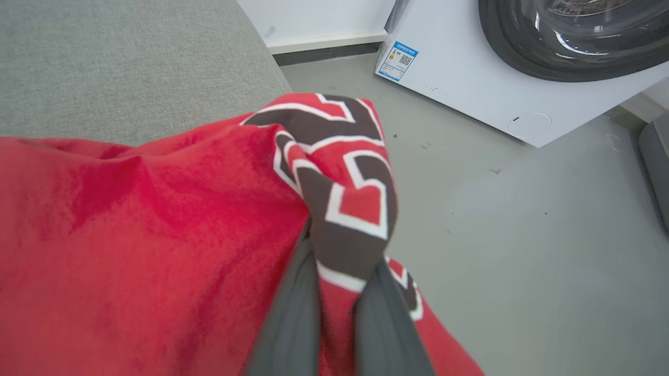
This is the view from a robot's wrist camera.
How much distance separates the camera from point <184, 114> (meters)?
0.177m
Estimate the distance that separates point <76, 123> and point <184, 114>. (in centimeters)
6.0cm
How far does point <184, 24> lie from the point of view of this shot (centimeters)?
21.8cm
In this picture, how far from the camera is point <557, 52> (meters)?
0.565m
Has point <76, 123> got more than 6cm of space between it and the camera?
Yes
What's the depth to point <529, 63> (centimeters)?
62.3cm
